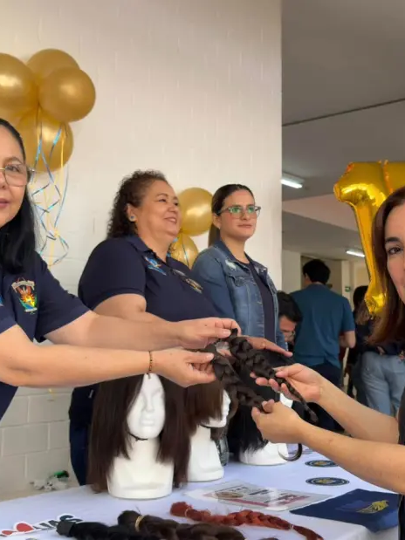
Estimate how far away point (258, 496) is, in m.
1.736
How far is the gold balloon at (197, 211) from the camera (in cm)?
328.1
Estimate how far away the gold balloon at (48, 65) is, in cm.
265.8
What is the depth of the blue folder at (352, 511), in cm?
160.4
